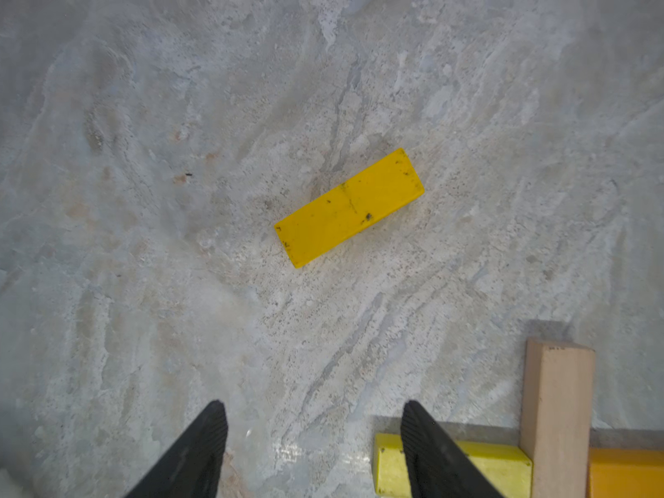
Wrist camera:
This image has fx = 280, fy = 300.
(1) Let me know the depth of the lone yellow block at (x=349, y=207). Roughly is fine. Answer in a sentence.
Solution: The camera sees the lone yellow block at (x=349, y=207) at a depth of 0.17 meters.
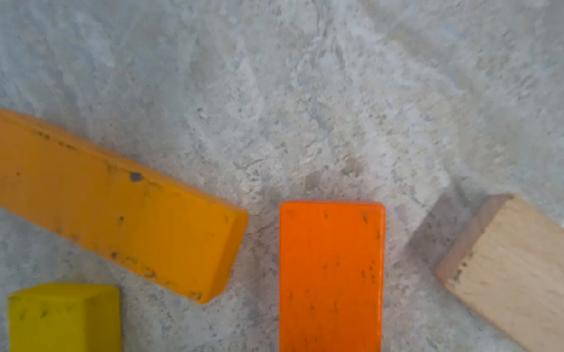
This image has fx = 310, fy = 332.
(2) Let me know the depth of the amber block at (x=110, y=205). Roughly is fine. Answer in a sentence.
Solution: The camera sees the amber block at (x=110, y=205) at a depth of 0.10 meters.
